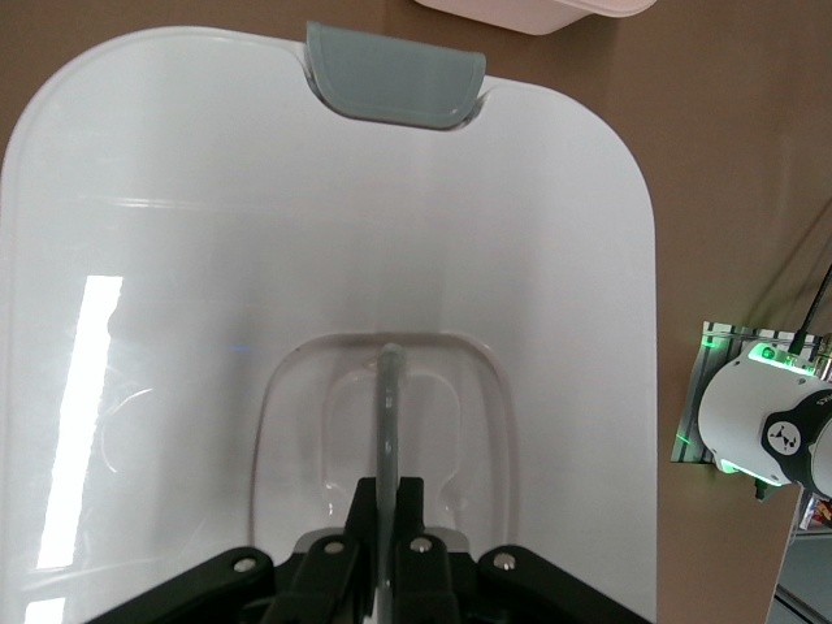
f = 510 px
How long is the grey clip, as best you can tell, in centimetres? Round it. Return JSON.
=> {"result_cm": 6}
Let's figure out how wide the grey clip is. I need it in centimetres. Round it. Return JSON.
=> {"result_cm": 3}
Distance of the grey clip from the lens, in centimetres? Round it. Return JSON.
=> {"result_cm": 19}
